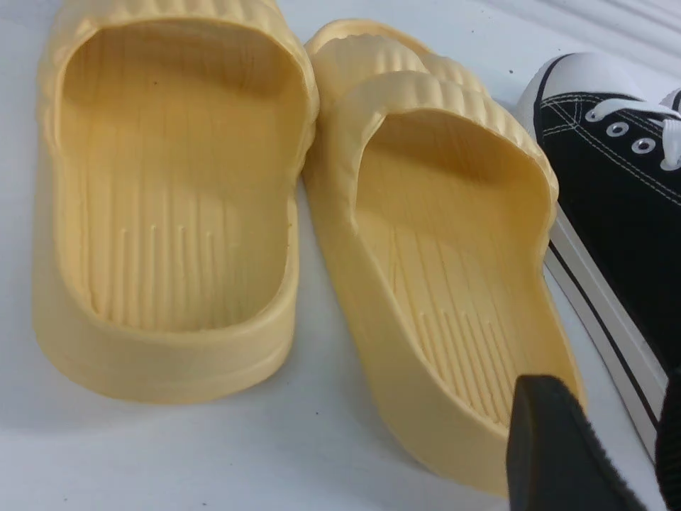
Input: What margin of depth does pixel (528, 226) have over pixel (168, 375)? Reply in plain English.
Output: Subtracting the depth of pixel (168, 375) from that of pixel (528, 226) gives 0.090 meters.
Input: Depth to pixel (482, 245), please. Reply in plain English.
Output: In camera coordinates, pixel (482, 245) has a depth of 0.275 meters.
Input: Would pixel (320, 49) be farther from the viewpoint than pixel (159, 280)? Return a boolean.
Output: True
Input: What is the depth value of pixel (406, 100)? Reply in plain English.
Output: The camera sees pixel (406, 100) at a depth of 0.236 meters.
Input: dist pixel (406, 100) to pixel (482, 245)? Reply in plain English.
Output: Between pixel (406, 100) and pixel (482, 245), the distance is 0.075 meters.
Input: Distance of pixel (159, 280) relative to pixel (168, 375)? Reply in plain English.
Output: The segment joining pixel (168, 375) and pixel (159, 280) has a length of 0.043 meters.
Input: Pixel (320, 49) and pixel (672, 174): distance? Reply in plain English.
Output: The direct distance between pixel (320, 49) and pixel (672, 174) works out to 0.167 meters.
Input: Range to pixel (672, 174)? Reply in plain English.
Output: The image puts pixel (672, 174) at a depth of 0.271 meters.
